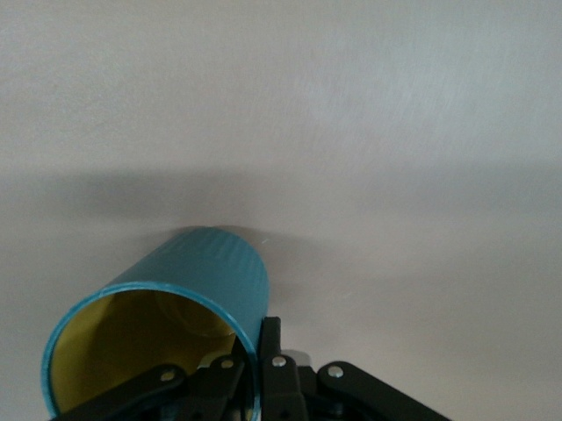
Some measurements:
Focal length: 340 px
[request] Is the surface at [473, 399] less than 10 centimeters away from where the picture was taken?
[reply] No
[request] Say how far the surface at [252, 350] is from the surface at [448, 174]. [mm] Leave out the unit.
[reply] 168
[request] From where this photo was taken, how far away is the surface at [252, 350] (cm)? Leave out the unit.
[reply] 12.7
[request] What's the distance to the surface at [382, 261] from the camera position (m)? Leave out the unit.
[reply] 0.230
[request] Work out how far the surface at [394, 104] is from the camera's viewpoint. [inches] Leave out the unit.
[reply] 8.2
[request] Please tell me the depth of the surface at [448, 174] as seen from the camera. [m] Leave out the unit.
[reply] 0.218
